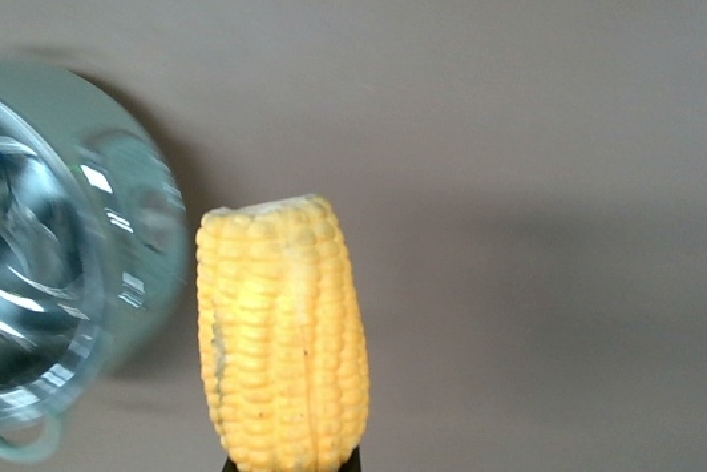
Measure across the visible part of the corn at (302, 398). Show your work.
Actual size ≈ 4.0 cm
Edges: (210, 409), (367, 391)
Apparent size = √((367 − 210)² + (409 − 391)²) = 158 px
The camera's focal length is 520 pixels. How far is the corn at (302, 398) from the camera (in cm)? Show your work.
Distance from the camera = focal length × actual size / apparent size = 520 × 4.0 / 158 = 13.2 cm
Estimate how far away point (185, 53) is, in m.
0.39
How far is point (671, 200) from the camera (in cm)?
37.8
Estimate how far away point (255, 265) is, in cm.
11.8
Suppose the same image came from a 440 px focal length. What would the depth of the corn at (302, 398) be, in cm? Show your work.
Distance from the camera = focal length × actual size / apparent size = 440 × 4.0 / 158 = 11.1 cm
